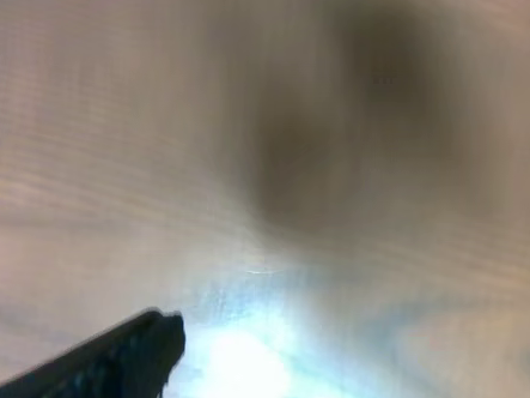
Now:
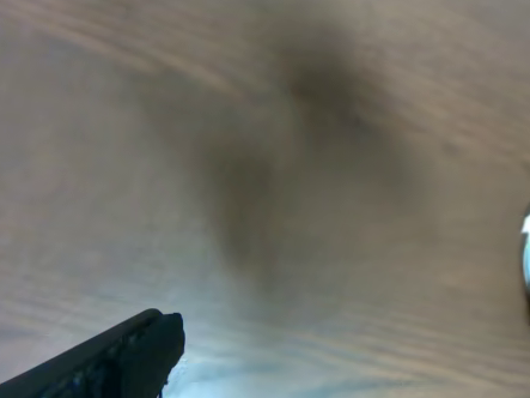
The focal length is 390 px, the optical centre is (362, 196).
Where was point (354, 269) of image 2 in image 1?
[450, 176]
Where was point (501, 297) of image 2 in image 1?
out of view
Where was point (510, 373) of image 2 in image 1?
out of view
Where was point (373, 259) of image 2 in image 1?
[472, 166]
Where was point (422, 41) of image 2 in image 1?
out of view
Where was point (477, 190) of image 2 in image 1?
out of view
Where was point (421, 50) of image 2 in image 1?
out of view
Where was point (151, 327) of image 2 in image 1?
on the gripper
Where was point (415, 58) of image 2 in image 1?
out of view
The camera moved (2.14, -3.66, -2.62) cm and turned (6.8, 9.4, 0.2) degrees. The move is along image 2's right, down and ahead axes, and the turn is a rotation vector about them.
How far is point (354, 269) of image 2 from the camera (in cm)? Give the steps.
Match in image 1: (450, 176)
Lens distortion: small
Corrected for the turn = (450, 176) rotated by (-6.8, -9.4, -0.2) degrees = (385, 222)
Parallax in y = 222 - 269 = -47 px
Pixels from centre = 222 - 196 = 26 px
Depth = (focal length * move down - pixels from centre * move ahead) / parallax = (390 * (-3.66) - 26 * (-2.62)) / (-47) = (-1427.4 - (-68.12)) / (-47) = -1359.28 / (-47) = 28.9 cm
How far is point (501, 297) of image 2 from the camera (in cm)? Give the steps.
Match in image 1: out of view, so can't triangulate
Estimated depth ≈ 31.9 cm
